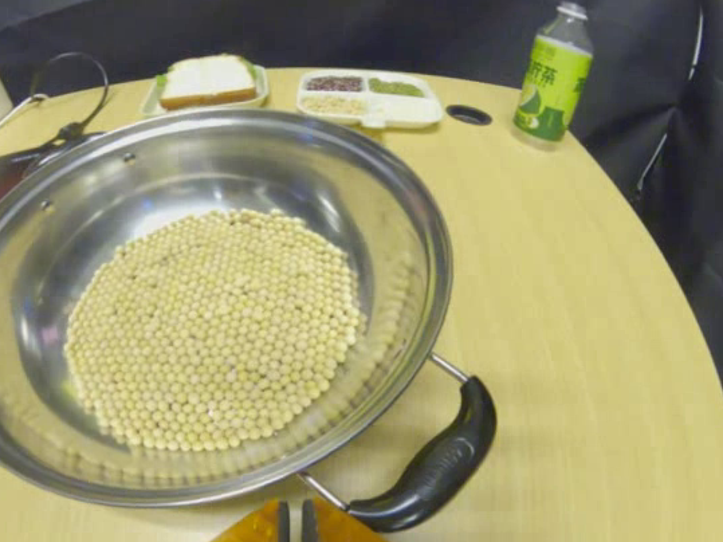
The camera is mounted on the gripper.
Input: Relative to the camera, is the point at (258, 252) farther off than the green bottle at pixel (551, 71)? Answer yes or no.
Output: No
Input: Is it the case that the divided tray at pixel (366, 97) is closer to the camera than the steel pot at pixel (31, 247)? Answer yes or no.
Output: No
Input: I want the one farther from the camera, the point at (547, 128) or the point at (128, 223).
Output: The point at (547, 128)
Input: What's the as-the-crow-flies distance from the steel pot at pixel (31, 247) to the green bottle at pixel (551, 71)?
Output: 48.5 cm
Input: What depth does the camera see the point at (144, 277) at?
Output: 23.9 cm
Input: Compute the depth of the point at (103, 212) in camera coordinates.
Output: 25.1 cm
